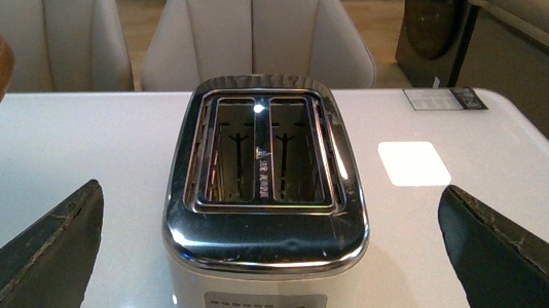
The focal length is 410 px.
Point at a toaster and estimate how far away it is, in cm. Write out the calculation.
Pixel: (264, 226)
Edges: (165, 210), (365, 210)
Apparent size = 365 - 165 = 200 px
Actual size: about 14.3 cm
Depth = focal length * actual size / apparent size = 410 * 14.3 / 200 = 29.3 cm
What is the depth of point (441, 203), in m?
0.100
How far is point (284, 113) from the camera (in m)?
0.424
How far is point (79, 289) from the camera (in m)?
0.088
